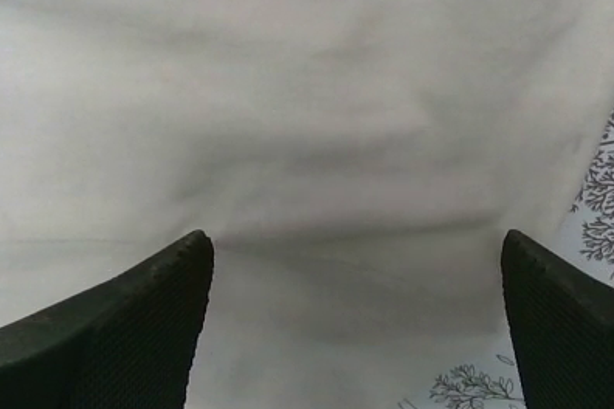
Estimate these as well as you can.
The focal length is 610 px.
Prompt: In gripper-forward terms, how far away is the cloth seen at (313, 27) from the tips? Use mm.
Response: 34

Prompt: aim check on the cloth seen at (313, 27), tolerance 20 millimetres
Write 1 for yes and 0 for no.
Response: 0

